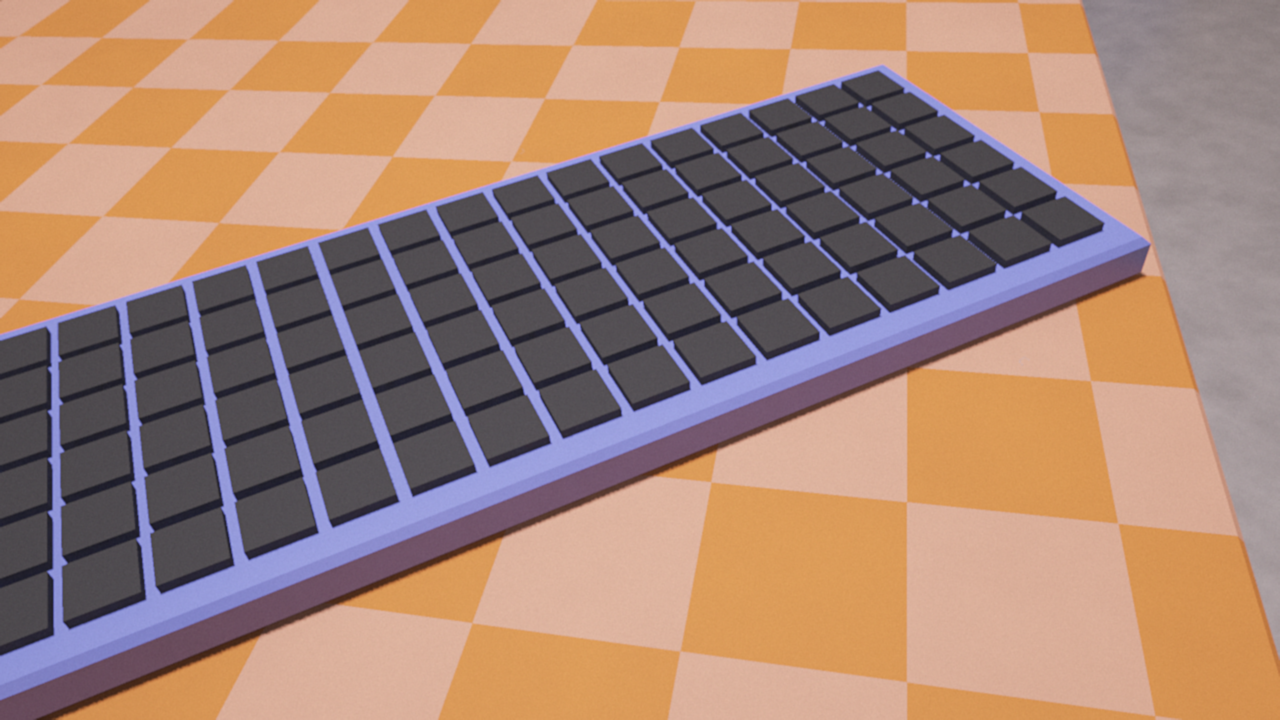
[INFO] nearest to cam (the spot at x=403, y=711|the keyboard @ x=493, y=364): spot at x=403, y=711
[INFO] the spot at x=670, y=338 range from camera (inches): 10
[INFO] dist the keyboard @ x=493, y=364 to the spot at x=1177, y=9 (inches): 81
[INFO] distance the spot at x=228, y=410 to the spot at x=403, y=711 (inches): 4
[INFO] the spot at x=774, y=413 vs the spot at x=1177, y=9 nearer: spot at x=774, y=413
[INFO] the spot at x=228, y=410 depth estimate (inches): 10
